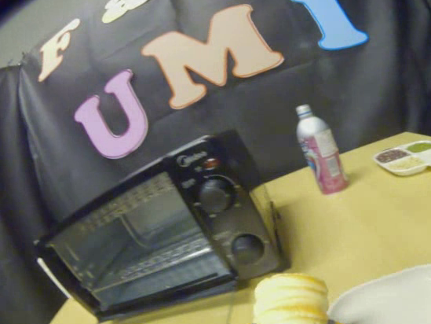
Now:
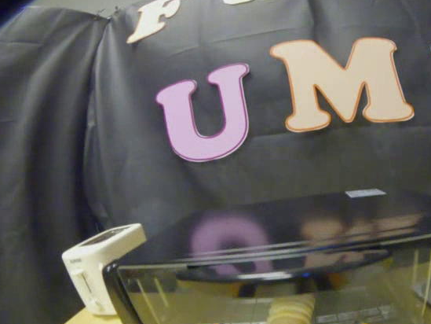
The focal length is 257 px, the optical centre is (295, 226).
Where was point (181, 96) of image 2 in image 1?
[92, 110]
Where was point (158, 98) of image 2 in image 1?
[76, 118]
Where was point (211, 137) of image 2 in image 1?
[123, 134]
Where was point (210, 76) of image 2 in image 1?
[106, 87]
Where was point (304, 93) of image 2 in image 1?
[177, 76]
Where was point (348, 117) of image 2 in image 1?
[221, 81]
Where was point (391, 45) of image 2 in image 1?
[247, 8]
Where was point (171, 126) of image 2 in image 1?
[92, 136]
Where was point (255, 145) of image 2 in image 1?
[157, 129]
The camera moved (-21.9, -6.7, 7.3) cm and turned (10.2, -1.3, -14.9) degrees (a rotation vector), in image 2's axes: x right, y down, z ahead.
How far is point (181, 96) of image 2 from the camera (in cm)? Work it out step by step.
In image 1: (92, 110)
Lens distortion: too large to triangulate
Estimated depth ≈ 60.8 cm
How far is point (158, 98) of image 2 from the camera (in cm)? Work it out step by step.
In image 1: (76, 118)
Lens distortion: too large to triangulate
Estimated depth ≈ 61.2 cm
